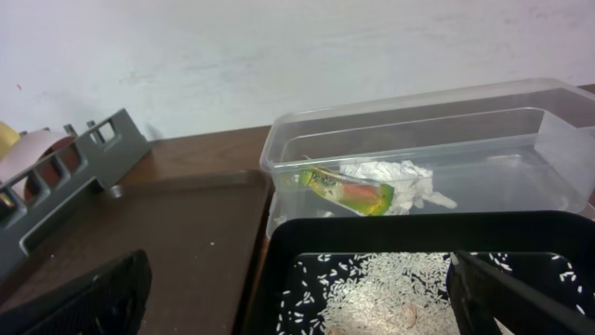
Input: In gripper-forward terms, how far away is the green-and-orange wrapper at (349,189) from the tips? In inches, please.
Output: about 7.9 in
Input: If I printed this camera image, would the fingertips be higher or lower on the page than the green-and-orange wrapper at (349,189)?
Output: lower
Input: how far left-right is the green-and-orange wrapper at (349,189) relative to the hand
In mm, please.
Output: 54 mm right
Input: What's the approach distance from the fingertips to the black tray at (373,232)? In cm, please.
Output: about 17.0 cm
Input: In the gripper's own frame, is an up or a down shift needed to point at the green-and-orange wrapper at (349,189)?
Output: down
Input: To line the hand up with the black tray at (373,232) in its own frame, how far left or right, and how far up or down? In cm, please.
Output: 7.6 cm right, then 11.0 cm down
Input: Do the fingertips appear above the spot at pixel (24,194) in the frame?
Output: no
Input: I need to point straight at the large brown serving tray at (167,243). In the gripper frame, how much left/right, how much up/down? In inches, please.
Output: 6.2 in left, then 6.6 in down
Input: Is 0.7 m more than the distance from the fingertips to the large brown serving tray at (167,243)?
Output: yes
